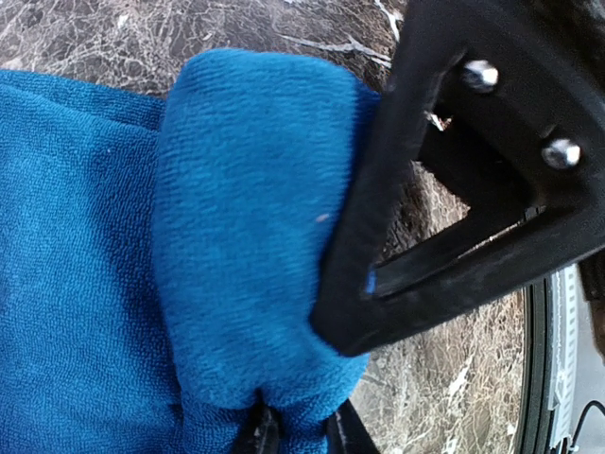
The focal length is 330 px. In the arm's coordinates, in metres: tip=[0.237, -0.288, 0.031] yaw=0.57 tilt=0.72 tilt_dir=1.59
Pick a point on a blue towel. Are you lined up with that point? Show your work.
Blue towel: at (235, 235)
Spot straight below the gripper: (302, 400)
Offset right in the picture ~ -0.026 m
Offset up in the picture ~ 0.047 m
Picture right, in the arm's axes = (cos(yaw), sin(yaw)) = (cos(0.57), sin(0.57)) = (0.842, 0.540)
Picture up, in the arm's axes = (-sin(yaw), cos(yaw)) = (-0.540, 0.842)
Move = offset right * picture right + offset up * picture up = -0.026 * (0.842, 0.540) + 0.047 * (-0.540, 0.842) = (-0.047, 0.026) m
Goal = tip + move = (0.237, -0.288) + (-0.047, 0.026) = (0.190, -0.262) m
Length of the move = sqrt((-0.047)**2 + 0.026**2) = 0.054 m
Lined up (within 0.02 m)? 0.054 >= 0.02, so no
